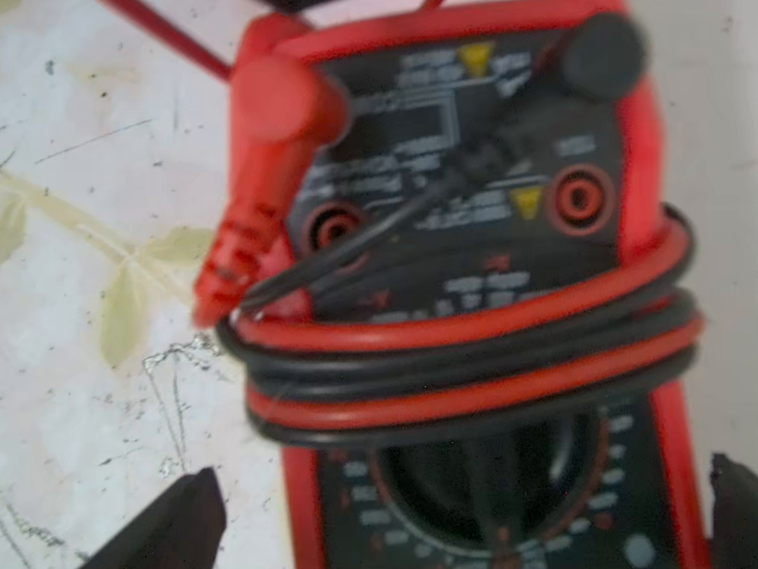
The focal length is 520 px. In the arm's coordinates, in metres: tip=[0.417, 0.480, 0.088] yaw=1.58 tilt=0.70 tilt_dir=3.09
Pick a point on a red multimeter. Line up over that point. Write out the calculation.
Red multimeter: pixel (504, 545)
Going straight down, the gripper lands at: (455, 502)
Error right in the picture ≈ 0.008 m
Error up in the picture ≈ -0.006 m
Picture right, in the arm's axes = (cos(yaw), sin(yaw)) = (cos(1.58), sin(1.58)) = (-0.009, 1.000)
Picture up, in the arm's axes = (-sin(yaw), cos(yaw)) = (-1.000, -0.009)
Move = error right × picture right + error up × picture up = 0.008 × (-0.009, 1.000) + (-0.006) × (-1.000, -0.009) = (0.006, 0.008) m
New position = tip + move = (0.417, 0.480) + (0.006, 0.008) = (0.423, 0.488) m
Distance to move = √(0.006² + 0.008²) = 0.010 m
Already lined up (within 0.02 m)? 0.010 < 0.02, so yes
